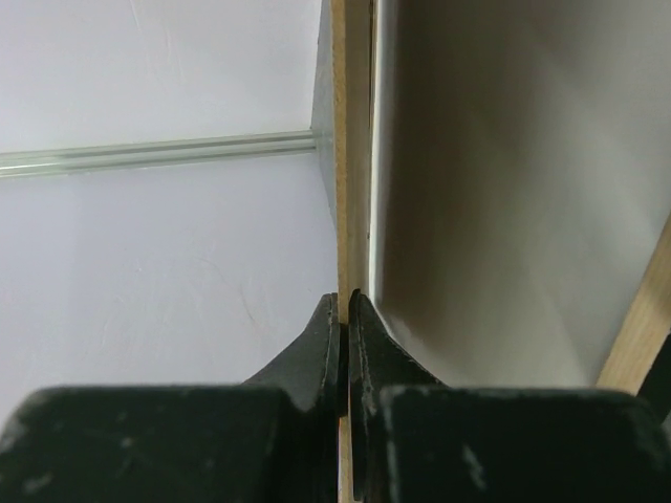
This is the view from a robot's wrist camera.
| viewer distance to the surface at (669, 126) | 131 millimeters. |
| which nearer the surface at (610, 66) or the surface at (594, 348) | The surface at (610, 66). |
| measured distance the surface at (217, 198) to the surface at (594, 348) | 689 millimeters. |
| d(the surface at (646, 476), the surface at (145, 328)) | 711 millimeters. |
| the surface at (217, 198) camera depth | 780 millimeters. |
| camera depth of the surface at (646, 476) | 29 millimeters. |
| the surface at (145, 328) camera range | 668 millimeters. |
